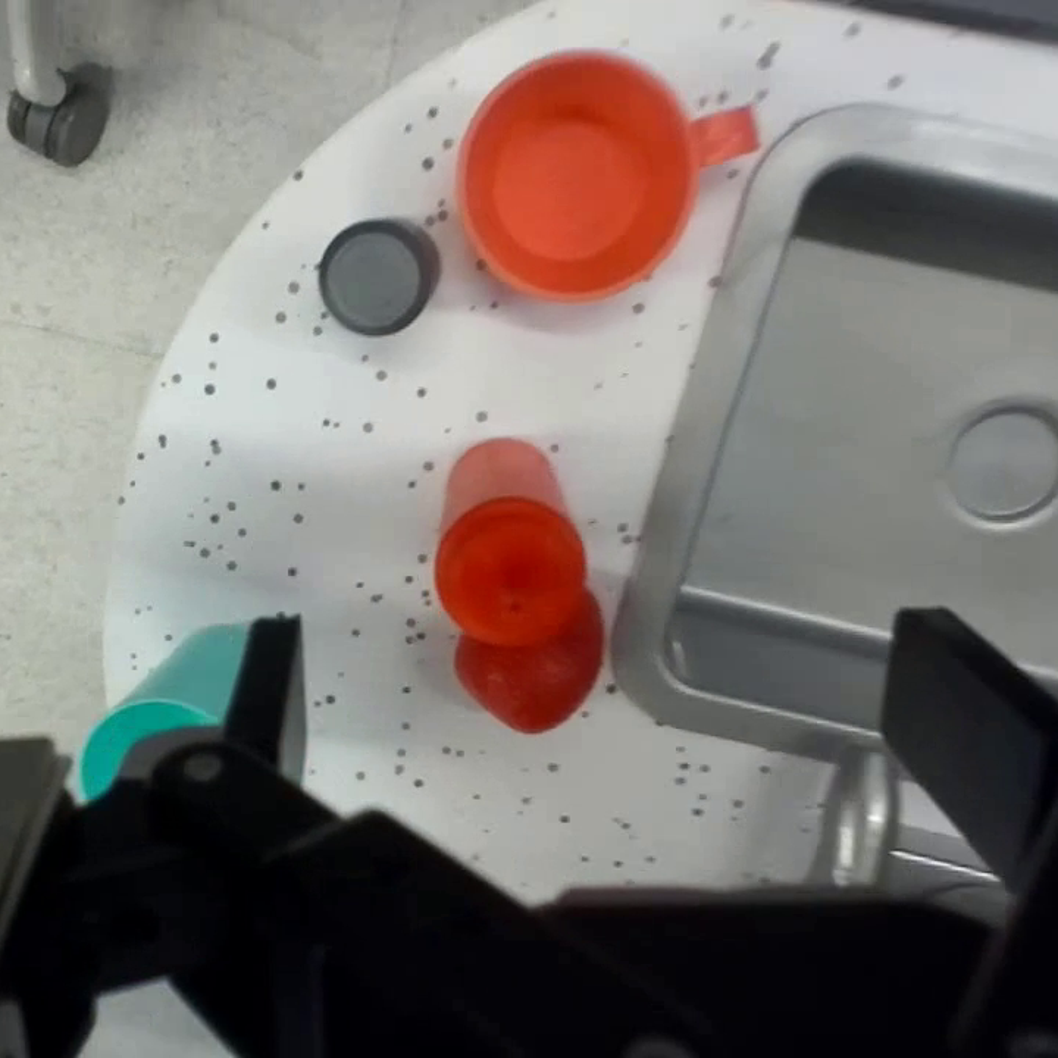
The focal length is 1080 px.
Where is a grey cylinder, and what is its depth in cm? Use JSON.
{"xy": [379, 275], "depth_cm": 26.0}
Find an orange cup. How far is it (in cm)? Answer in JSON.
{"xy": [581, 177], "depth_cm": 29.6}
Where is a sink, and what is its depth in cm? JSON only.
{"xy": [845, 441], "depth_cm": 37.1}
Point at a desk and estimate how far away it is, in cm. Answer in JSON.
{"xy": [343, 487], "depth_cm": 33.1}
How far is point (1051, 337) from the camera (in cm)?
35.6
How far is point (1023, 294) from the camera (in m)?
0.353
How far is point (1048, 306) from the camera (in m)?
0.354
